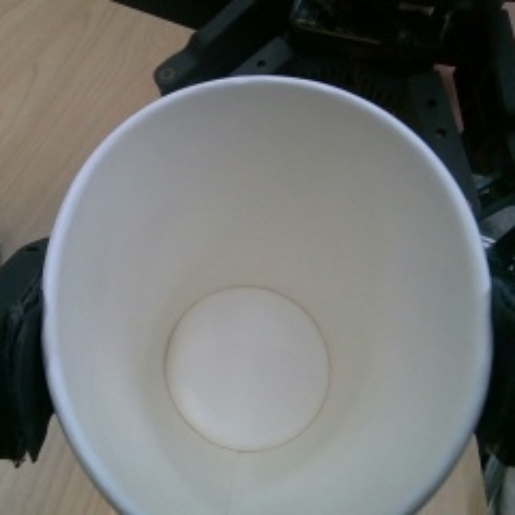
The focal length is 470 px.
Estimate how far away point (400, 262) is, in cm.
8.7
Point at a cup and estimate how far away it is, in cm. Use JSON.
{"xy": [254, 322], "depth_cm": 11.9}
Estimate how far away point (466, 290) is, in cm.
7.3
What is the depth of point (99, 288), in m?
0.086
